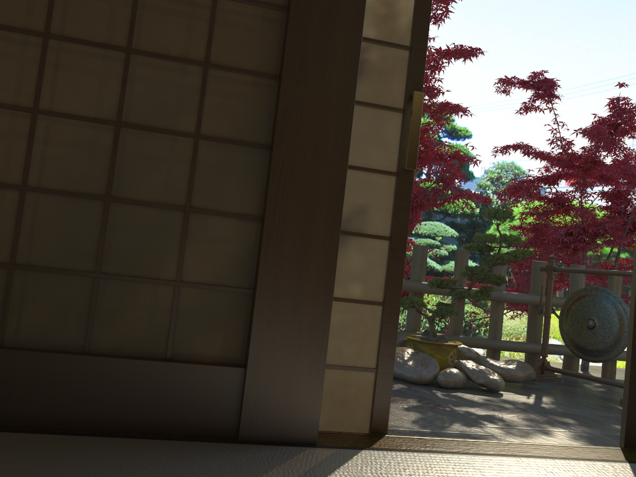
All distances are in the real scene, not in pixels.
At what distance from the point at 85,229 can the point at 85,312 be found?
0.88 ft

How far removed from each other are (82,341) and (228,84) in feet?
3.21

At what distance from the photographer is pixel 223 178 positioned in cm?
188

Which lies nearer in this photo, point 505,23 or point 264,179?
point 264,179

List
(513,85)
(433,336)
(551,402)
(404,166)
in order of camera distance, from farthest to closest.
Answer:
(513,85)
(433,336)
(551,402)
(404,166)

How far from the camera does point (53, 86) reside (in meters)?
1.78

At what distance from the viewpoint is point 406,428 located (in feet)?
8.42

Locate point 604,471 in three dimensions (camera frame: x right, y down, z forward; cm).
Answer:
(98, 79, 188)

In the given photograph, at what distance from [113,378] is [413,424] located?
150 cm

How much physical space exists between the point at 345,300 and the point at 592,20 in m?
8.82

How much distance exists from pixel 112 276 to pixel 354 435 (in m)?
1.02

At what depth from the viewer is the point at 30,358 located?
5.54ft

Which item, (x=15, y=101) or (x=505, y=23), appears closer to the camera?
(x=15, y=101)

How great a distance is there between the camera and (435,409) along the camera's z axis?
3025 millimetres

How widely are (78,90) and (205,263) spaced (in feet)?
2.28

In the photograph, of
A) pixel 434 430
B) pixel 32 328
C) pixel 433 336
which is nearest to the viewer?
pixel 32 328

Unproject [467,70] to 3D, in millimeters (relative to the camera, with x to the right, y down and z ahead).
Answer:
(2418, -2709, 8880)

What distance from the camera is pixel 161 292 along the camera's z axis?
5.98 feet

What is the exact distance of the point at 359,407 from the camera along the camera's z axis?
6.75 feet

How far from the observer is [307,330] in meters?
1.82

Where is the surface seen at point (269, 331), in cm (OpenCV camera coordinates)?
(-16, 30, 180)

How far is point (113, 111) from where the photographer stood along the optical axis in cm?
181

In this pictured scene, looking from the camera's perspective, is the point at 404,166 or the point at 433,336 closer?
the point at 404,166
